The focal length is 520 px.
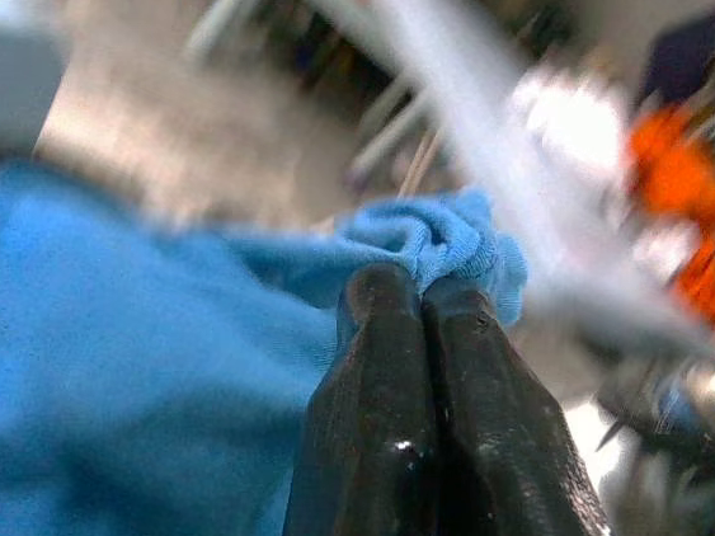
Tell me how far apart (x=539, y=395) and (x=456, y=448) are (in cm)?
1.3

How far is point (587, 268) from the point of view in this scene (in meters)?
0.426

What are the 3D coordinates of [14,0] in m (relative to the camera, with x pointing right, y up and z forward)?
(-0.188, 0.147, 0.291)

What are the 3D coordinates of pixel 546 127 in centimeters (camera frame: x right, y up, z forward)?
(25.2, 18.6, 67.5)

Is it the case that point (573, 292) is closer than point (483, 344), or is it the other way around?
point (483, 344)

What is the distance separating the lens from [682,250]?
63.4 centimetres

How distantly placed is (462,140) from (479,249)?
0.447 m

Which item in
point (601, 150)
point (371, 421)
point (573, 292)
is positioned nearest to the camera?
point (371, 421)

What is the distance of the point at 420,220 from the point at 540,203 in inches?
14.64

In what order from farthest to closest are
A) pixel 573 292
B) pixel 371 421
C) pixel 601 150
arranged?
1. pixel 601 150
2. pixel 573 292
3. pixel 371 421

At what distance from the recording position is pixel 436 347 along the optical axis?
7.4cm

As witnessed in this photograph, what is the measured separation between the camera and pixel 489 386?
0.063m

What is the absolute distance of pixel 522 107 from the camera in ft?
2.326

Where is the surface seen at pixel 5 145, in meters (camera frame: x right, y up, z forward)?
(-0.221, 0.077, 0.333)

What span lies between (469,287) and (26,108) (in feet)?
1.120

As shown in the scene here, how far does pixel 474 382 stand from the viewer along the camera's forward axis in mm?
64

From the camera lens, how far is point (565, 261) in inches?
16.13

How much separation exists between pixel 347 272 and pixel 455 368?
47mm

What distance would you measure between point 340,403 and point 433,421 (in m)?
0.011

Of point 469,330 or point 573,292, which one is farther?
point 573,292

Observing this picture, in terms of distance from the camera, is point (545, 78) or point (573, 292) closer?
point (573, 292)

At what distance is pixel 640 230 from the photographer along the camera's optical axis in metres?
0.662

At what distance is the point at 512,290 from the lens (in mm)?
125
